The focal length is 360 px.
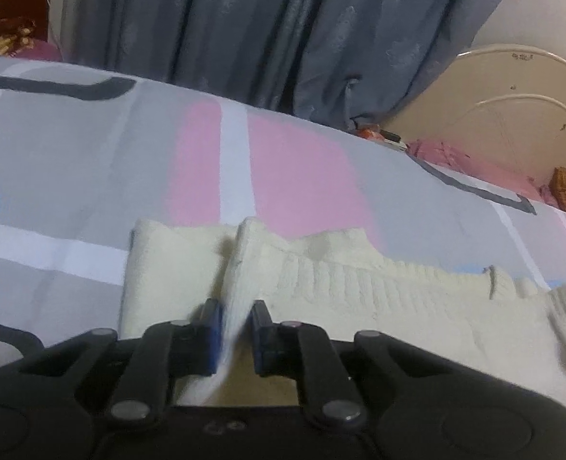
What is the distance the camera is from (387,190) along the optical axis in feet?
1.043

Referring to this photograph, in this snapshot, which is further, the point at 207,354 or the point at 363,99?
the point at 363,99

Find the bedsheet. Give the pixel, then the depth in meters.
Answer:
(29, 147), 0.200 meters

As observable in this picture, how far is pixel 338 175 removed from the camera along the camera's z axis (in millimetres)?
306

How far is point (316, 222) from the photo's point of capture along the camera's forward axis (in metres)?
0.250

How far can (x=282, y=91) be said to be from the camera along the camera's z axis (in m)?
1.131

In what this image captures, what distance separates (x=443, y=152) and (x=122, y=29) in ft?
4.065

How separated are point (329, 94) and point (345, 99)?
5.5cm

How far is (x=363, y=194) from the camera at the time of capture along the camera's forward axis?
0.978ft

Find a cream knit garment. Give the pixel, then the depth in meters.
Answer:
[342, 282], 0.198 meters

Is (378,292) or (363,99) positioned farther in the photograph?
(363,99)

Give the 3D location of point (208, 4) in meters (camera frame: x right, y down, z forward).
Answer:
(-0.206, -0.680, 0.909)

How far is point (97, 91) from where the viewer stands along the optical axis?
0.273 m

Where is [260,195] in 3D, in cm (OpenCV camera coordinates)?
(-1.5, -2.4, 24.9)

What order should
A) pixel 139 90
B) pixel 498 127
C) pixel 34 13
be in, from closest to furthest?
1. pixel 139 90
2. pixel 34 13
3. pixel 498 127

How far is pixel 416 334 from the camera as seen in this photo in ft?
0.628

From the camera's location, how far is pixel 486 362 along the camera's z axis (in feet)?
0.644

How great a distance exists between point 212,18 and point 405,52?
2.047 feet

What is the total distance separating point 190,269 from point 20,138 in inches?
6.65
